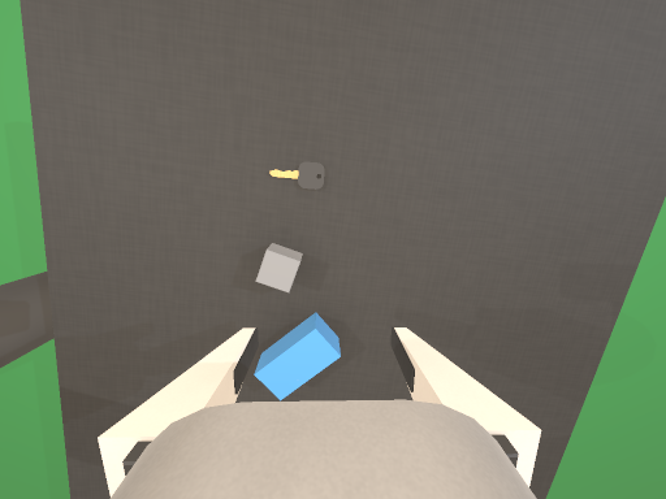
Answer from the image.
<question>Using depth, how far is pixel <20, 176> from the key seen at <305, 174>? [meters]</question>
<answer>1.128 meters.</answer>
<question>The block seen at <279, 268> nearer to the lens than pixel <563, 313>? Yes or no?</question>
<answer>Yes.</answer>
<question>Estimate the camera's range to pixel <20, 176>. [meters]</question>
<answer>0.817 meters.</answer>
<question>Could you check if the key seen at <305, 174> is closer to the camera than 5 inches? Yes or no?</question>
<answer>No.</answer>
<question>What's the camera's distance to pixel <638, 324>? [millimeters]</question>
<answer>1050 millimeters.</answer>
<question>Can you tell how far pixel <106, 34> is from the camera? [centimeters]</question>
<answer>19.7 centimeters.</answer>
